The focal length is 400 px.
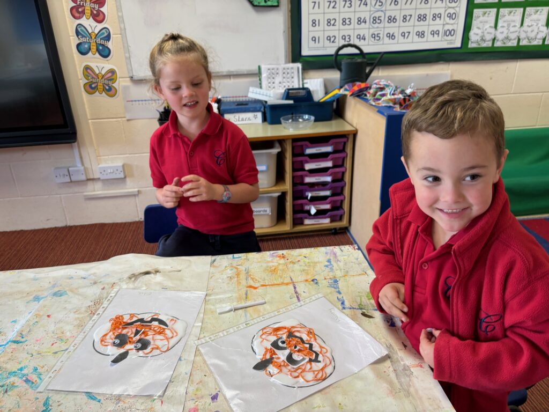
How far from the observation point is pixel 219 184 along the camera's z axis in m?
1.34

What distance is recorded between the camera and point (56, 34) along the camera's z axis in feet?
7.26

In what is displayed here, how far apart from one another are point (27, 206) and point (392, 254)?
258 cm

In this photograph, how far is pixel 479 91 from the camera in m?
0.67

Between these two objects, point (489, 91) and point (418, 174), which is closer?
point (418, 174)

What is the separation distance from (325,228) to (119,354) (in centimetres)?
187

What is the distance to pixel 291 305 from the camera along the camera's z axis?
846 mm

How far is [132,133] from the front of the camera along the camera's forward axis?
8.19ft

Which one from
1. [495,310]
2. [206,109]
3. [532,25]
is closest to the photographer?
[495,310]

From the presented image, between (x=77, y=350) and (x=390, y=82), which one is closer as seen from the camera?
(x=77, y=350)

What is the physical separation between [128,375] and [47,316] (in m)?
0.27

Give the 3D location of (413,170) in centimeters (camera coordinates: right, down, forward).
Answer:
(25, -6, 73)

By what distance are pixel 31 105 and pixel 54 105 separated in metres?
0.12

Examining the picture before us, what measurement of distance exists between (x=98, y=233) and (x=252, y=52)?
1.53 m

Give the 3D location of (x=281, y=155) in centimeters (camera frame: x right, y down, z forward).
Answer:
(4, -31, 245)

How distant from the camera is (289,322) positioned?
2.61 ft

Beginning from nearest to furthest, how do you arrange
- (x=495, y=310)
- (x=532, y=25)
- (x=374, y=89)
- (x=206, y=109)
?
(x=495, y=310) → (x=206, y=109) → (x=374, y=89) → (x=532, y=25)

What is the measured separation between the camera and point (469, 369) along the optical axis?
2.14 ft

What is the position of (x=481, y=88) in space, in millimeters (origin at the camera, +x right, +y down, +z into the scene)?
(359, -205, 687)

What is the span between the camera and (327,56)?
2.42m

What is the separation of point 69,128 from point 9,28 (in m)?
0.58

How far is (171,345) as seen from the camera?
75 cm

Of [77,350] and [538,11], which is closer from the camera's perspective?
[77,350]
